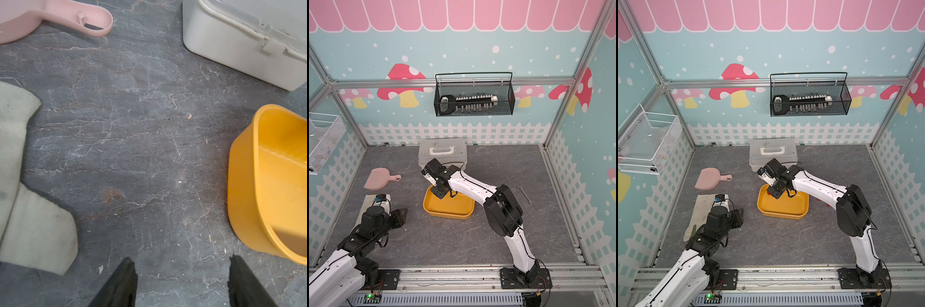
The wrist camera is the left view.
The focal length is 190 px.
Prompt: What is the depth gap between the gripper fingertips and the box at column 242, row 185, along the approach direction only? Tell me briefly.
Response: 10 centimeters or so.

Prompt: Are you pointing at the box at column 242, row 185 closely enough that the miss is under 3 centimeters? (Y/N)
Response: N

